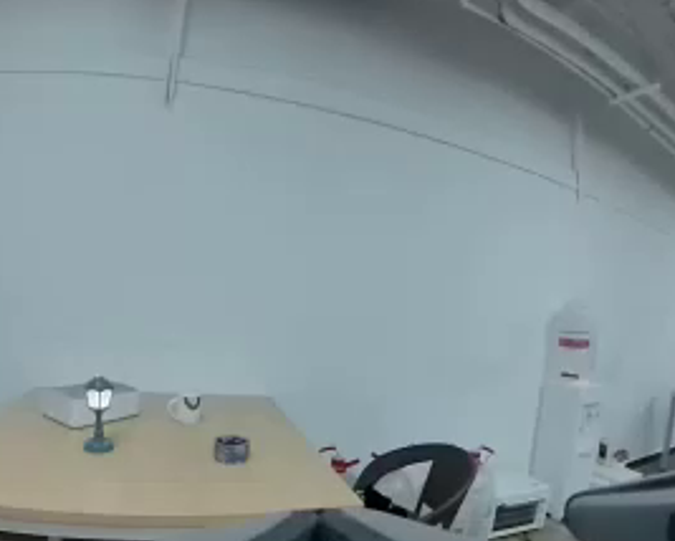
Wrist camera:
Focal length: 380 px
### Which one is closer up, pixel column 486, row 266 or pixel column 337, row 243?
Pixel column 337, row 243.

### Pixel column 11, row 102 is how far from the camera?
1.28 m.

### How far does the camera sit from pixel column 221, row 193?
1.60 m.

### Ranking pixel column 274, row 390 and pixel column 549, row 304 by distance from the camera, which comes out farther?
Pixel column 549, row 304.

